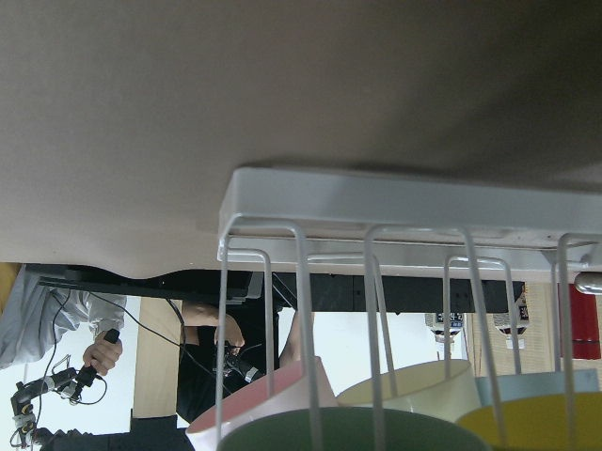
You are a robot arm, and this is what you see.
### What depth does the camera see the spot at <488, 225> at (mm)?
About 138 millimetres.

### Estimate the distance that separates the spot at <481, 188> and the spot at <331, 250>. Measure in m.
About 0.125 metres.

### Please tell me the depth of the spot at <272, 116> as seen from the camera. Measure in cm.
About 9.4 centimetres.

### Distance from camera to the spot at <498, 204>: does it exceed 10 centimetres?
Yep.

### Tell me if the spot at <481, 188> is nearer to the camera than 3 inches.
Nope.

